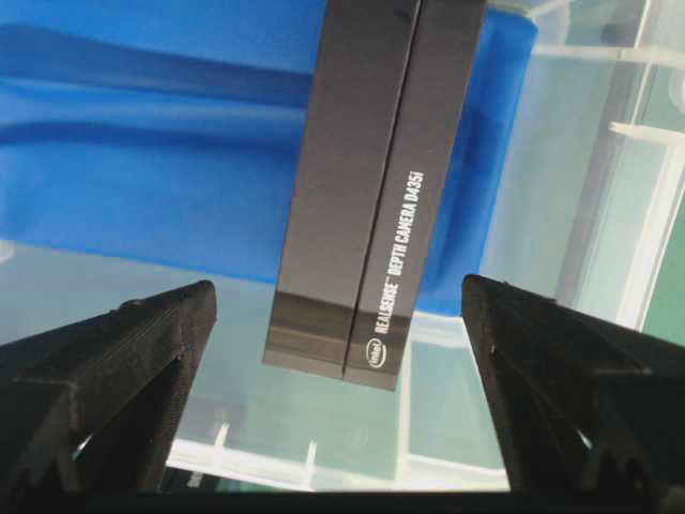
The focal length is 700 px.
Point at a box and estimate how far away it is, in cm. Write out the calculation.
Position in the image: (375, 183)
Opposite edges: (299, 166), (441, 196)
Span in pixels = √((441 - 299)² + (196 - 166)²) = 145 px
Physical span ≈ 5.1 cm
Depth = focal length × physical span / span in pixels = 700 × 5.1 / 145 = 24.6 cm
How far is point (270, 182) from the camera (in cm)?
33.5
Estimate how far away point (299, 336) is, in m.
0.26
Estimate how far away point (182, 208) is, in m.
0.34
